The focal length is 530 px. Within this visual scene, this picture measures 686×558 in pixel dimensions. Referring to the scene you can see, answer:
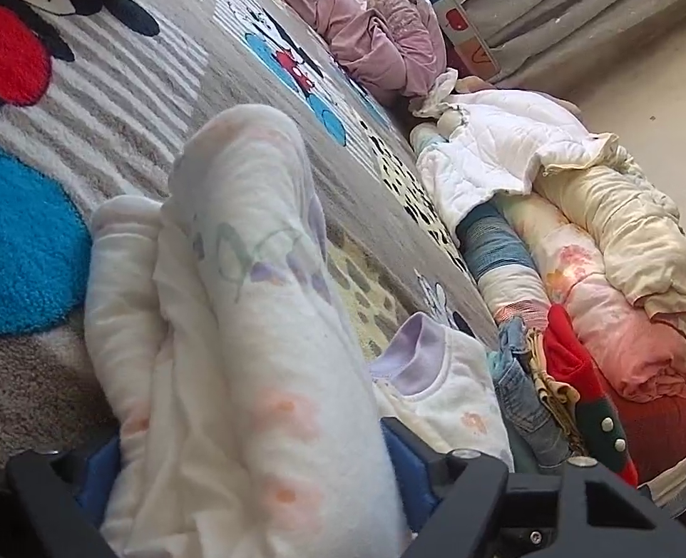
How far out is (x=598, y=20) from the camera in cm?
162.2

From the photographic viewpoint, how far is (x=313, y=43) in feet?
3.41

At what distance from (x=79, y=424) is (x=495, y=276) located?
2.723 ft

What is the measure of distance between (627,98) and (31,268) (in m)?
2.10

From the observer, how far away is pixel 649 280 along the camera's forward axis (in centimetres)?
72.6

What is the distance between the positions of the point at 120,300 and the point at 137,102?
0.506ft

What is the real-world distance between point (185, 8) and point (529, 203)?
0.75 metres

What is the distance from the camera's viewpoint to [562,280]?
0.85 meters

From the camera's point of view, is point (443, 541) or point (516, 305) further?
point (516, 305)

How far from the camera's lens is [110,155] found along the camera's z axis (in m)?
0.20

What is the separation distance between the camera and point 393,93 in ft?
4.40

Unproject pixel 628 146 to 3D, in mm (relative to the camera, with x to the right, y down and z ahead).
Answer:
(1021, -467, 1643)

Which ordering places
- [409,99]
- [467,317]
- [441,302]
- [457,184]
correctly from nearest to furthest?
[441,302] → [467,317] → [457,184] → [409,99]

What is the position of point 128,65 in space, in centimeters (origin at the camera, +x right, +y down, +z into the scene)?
(-11.6, -12.2, 26.3)

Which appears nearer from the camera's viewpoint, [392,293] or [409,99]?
[392,293]

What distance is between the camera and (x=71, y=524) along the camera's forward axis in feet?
0.21

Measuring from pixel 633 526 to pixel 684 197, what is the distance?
1.73 m

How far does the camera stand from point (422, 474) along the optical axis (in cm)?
10.2

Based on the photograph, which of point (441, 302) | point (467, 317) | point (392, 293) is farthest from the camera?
point (467, 317)

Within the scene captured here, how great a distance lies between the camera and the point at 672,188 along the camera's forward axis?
1460mm

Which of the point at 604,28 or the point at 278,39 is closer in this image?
the point at 278,39

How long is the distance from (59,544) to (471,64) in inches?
75.11

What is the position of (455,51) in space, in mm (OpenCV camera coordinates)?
(405, -774, 1685)
